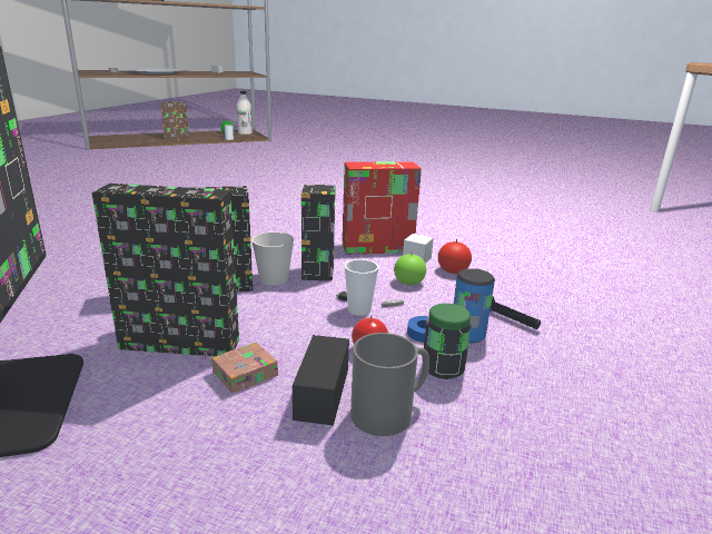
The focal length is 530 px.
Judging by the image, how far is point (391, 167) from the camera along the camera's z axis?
1.25 m

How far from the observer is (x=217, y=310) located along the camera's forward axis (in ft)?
2.79

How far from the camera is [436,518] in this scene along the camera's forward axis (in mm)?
607

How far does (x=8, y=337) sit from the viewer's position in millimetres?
917

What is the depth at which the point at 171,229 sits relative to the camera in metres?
0.80

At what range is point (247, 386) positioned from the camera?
81.3 centimetres

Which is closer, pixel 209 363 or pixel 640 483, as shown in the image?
pixel 640 483

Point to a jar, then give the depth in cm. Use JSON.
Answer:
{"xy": [447, 339], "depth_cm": 81.8}

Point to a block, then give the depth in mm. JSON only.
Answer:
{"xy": [418, 246], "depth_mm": 1258}

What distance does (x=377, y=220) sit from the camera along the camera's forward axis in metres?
1.29

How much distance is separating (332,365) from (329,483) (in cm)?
17.2

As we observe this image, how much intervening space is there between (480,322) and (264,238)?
505 millimetres

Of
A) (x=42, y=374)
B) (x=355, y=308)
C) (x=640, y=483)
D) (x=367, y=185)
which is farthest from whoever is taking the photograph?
(x=367, y=185)

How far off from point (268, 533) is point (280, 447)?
5.15 inches

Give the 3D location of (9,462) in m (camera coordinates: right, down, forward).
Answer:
(-0.432, 0.243, 0.660)

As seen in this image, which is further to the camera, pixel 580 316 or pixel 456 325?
pixel 580 316

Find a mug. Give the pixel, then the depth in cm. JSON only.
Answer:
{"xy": [385, 386], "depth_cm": 69.4}

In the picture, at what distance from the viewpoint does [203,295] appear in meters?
0.84

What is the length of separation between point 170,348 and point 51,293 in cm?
36.6

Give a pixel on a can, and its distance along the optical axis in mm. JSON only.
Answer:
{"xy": [475, 299], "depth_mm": 918}

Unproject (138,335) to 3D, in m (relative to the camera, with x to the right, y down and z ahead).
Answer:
(-0.362, 0.114, 0.881)
